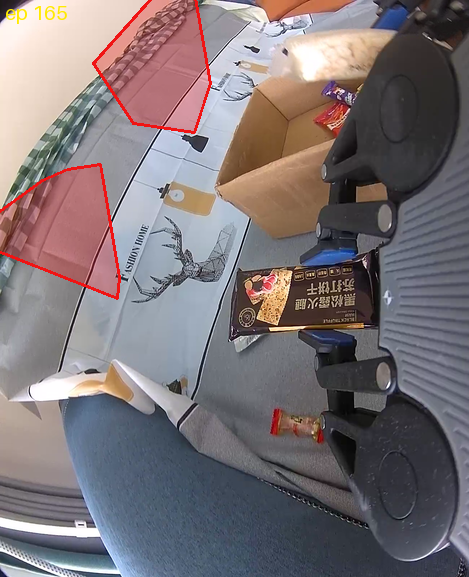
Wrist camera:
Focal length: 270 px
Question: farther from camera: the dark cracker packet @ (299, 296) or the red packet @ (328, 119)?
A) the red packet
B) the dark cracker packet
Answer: A) the red packet

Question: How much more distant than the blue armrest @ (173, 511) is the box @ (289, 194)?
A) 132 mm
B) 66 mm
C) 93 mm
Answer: A) 132 mm

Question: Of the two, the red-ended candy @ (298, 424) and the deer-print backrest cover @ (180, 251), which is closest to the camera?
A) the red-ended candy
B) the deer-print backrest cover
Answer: A) the red-ended candy

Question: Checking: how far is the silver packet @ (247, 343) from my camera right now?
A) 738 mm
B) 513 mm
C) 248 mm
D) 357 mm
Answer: D) 357 mm

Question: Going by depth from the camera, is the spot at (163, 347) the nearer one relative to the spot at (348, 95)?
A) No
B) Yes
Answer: A) No

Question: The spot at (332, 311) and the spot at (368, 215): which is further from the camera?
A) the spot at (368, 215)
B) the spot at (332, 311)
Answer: B) the spot at (332, 311)

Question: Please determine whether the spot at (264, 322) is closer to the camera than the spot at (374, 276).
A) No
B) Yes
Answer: A) No

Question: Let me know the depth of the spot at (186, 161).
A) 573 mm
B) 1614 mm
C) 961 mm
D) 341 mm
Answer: A) 573 mm

